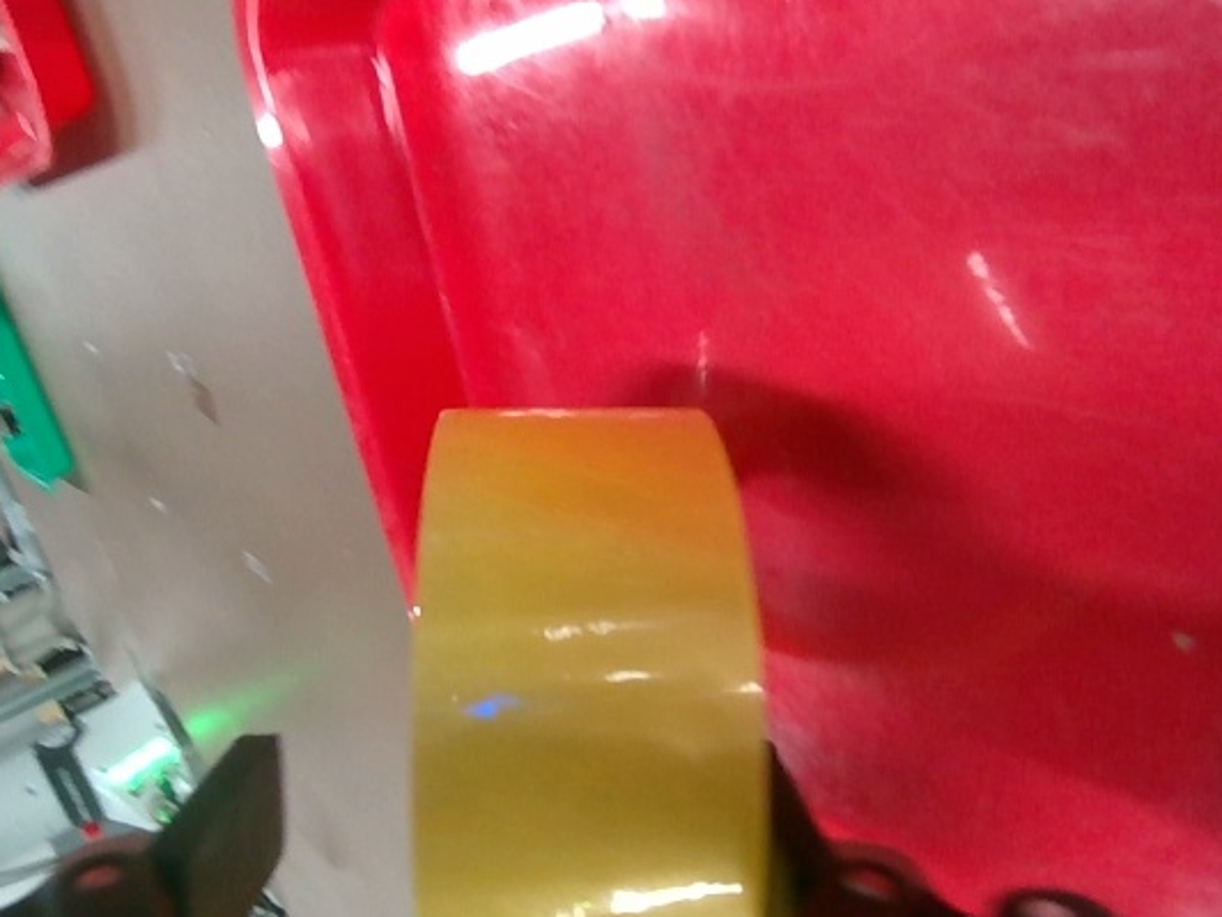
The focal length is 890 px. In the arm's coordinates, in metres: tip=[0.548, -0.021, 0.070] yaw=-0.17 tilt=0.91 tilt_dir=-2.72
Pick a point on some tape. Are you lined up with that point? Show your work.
Tape: at (582, 580)
Spot straight below the gripper: (752, 586)
Offset right in the picture ≈ 0.017 m (measured parallel to the ground, though from here the point appears left of the landing spot)
Offset up in the picture ≈ 0.057 m
Picture right, in the arm's axes = (cos(yaw), sin(yaw)) = (cos(-0.17), sin(-0.17)) = (0.986, -0.169)
Picture up, in the arm's axes = (-sin(yaw), cos(yaw)) = (0.169, 0.986)
Move = offset right · picture right + offset up · picture up = 0.017 · (0.986, -0.169) + 0.057 · (0.169, 0.986) = (0.026, 0.053) m
Goal = tip + move = (0.548, -0.021) + (0.026, 0.053) = (0.574, 0.032) m
Length of the move = √(0.026² + 0.053²) = 0.059 m
Lined up (within 0.02 m)? 0.059 ≥ 0.02, so no
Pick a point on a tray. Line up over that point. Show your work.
Tray: at (984, 237)
Spot straight below the gripper: (752, 586)
Offset right in the picture ≈ 0.033 m
Offset up in the picture ≈ 0.092 m
Picture right, in the arm's axes = (cos(yaw), sin(yaw)) = (cos(-0.17), sin(-0.17)) = (0.986, -0.169)
Picture up, in the arm's axes = (-sin(yaw), cos(yaw)) = (0.169, 0.986)
Move = offset right · picture right + offset up · picture up = 0.033 · (0.986, -0.169) + 0.092 · (0.169, 0.986) = (0.048, 0.085) m
Goal = tip + move = (0.548, -0.021) + (0.048, 0.085) = (0.596, 0.064) m
Length of the move = √(0.048² + 0.085²) = 0.098 m
Lined up to begin with (within 0.02 m)? 0.098 ≥ 0.02, so no
